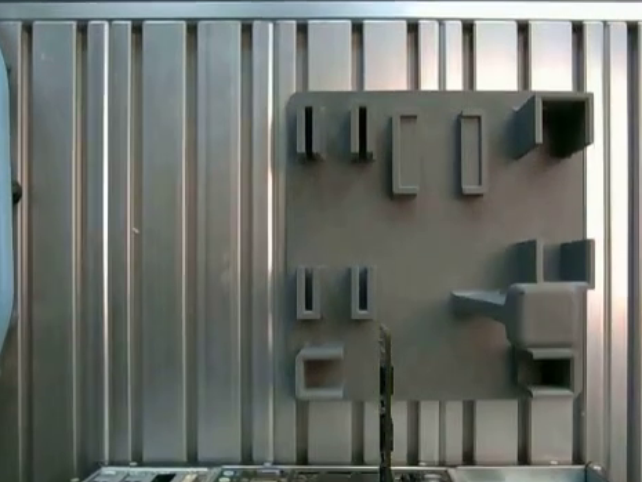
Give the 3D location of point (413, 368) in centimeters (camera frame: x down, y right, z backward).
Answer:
(8.9, 6.5, -37.6)

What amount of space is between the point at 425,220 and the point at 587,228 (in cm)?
11.5

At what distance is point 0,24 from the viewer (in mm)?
411

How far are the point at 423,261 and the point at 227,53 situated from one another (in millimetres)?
203

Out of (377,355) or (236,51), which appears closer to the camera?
(377,355)

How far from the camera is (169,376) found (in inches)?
15.34

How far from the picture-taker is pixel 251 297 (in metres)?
0.39

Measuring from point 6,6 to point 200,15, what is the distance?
0.457 feet

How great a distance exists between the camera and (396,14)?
1.305 ft

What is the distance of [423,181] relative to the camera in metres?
0.38

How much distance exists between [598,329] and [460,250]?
4.50 inches

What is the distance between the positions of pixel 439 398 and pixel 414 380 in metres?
0.02

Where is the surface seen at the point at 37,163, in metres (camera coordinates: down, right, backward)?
(-0.055, -0.201, -0.403)

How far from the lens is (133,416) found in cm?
39.0

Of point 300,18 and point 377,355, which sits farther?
point 300,18

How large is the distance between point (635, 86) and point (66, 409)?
47.0 centimetres

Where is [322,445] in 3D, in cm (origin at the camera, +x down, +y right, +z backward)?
(14.5, 0.1, -38.0)

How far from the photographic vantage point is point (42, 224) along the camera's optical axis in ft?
1.31

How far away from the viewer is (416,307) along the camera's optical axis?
37.8 centimetres

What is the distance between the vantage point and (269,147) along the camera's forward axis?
1.297ft
